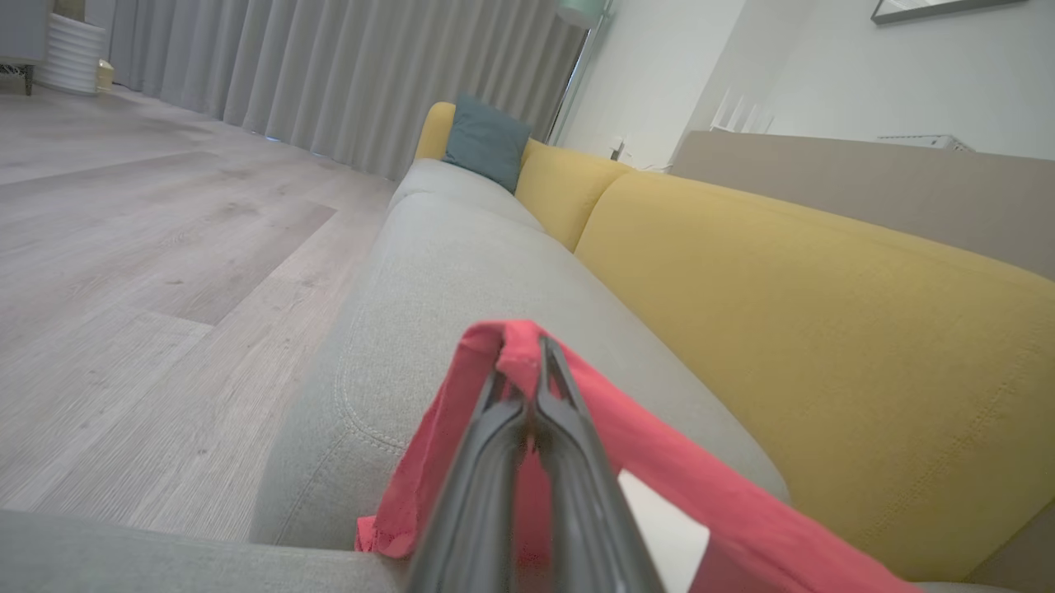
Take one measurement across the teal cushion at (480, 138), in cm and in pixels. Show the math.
True span ≈ 43.5 cm
Edges: (452, 126), (521, 158)
Span in the image = √((521 - 452)² + (158 - 126)²) = 76 px
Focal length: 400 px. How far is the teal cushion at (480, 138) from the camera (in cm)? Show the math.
Depth = focal length · true span / span in the image = 400 · 43.5 / 76 = 228.9 cm
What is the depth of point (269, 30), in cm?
261.9
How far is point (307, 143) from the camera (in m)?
2.98
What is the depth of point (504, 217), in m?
1.25
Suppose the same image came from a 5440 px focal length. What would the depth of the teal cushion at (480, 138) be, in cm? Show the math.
Depth = focal length · true span / span in the image = 5440 · 43.5 / 76 = 3113.7 cm
